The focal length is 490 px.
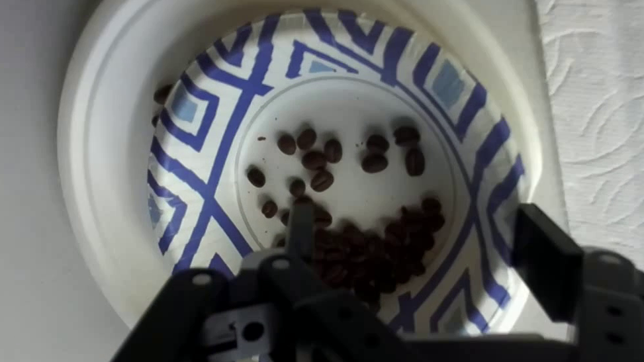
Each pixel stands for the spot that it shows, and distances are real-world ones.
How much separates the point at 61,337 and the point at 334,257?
0.20 metres

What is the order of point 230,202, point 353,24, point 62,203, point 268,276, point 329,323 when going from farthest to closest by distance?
point 62,203 → point 230,202 → point 353,24 → point 268,276 → point 329,323

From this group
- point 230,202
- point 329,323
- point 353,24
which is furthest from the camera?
point 230,202

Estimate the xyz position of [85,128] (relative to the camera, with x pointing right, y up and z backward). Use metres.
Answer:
(-0.110, 0.025, -0.227)

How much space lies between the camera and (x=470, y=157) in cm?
17.6

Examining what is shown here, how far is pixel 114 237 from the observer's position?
0.25 metres

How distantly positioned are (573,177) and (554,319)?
70 millimetres

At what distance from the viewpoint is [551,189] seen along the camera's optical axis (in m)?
0.19

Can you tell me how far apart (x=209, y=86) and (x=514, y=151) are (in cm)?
12.0

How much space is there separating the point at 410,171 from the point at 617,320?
109 millimetres

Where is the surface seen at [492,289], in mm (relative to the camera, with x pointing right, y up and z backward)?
(60, -39, -173)

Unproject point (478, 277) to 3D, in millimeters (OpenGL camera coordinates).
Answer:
(57, -35, -178)

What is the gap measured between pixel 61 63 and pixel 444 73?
19.1cm

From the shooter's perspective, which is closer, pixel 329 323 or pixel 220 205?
pixel 329 323

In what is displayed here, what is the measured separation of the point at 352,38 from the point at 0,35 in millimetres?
194

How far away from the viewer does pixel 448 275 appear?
19.0 centimetres

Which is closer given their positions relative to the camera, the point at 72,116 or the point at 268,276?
the point at 268,276

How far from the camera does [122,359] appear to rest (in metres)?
0.09

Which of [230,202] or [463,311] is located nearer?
[463,311]

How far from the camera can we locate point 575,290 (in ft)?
0.42

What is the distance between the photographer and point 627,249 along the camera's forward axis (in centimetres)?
18.6

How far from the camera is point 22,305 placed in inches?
12.09

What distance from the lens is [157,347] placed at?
92 millimetres
